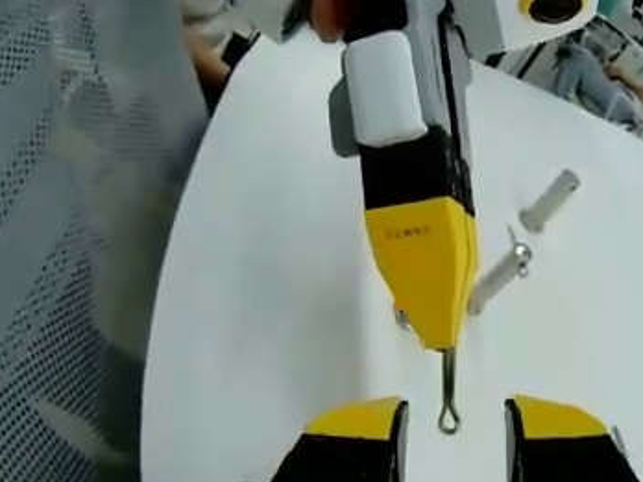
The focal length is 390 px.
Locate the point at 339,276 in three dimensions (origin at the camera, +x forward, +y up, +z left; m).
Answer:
(0.242, -0.022, -0.011)

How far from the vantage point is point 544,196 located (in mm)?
294

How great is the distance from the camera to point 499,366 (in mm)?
224

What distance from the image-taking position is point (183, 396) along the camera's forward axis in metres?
0.178

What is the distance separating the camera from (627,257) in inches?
13.00

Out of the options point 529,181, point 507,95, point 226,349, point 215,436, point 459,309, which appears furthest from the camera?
point 507,95

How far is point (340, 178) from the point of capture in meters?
0.295

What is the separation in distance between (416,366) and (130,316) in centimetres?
17.5

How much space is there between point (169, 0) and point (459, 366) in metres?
0.314

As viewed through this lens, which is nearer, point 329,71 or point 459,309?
point 459,309

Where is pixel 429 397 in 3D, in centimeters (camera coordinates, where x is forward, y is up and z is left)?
(20.3, -9.0, -5.7)

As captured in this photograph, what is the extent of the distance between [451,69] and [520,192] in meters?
0.252

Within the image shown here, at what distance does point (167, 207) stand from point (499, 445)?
0.260 m

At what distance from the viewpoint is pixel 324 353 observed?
209 mm

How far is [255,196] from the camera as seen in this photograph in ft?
0.869

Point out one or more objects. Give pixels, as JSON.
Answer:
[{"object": "cotter pin", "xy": [448, 390]}]

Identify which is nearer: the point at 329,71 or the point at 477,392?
the point at 477,392

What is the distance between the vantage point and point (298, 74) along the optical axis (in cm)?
37.0
